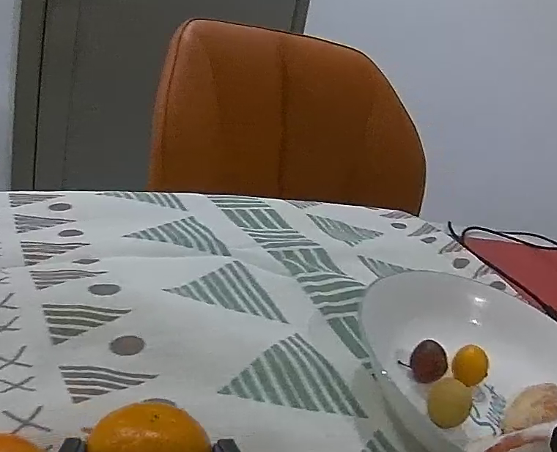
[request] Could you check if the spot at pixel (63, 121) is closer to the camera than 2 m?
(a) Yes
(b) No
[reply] a
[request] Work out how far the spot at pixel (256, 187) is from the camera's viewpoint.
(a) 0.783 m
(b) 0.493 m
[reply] a
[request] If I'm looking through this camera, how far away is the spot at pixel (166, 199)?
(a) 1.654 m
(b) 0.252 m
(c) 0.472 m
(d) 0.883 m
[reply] c
